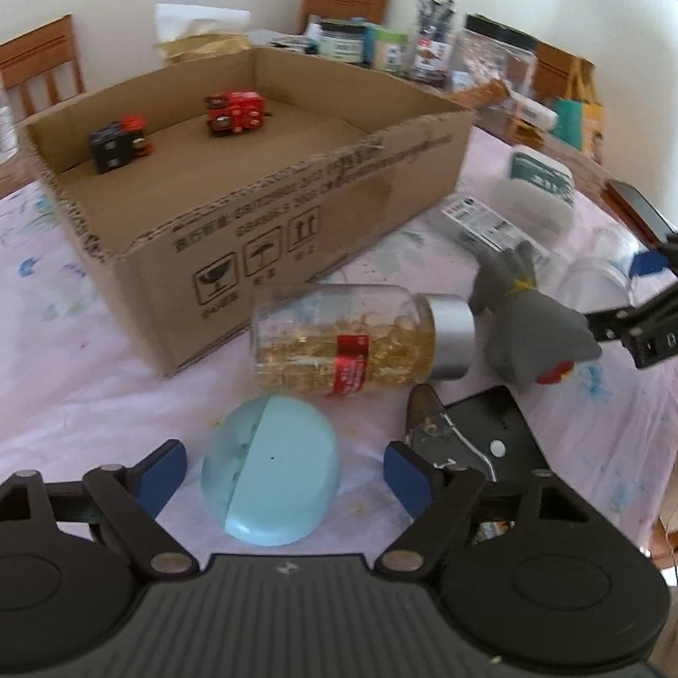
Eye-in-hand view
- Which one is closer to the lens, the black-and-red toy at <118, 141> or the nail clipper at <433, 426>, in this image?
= nail clipper
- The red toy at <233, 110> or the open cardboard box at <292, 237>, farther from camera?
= red toy
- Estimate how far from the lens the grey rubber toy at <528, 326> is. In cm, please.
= 15.1
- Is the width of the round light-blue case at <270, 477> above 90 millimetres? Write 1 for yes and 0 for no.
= 0
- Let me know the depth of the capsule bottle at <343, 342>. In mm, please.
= 142
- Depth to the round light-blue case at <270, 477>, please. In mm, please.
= 131
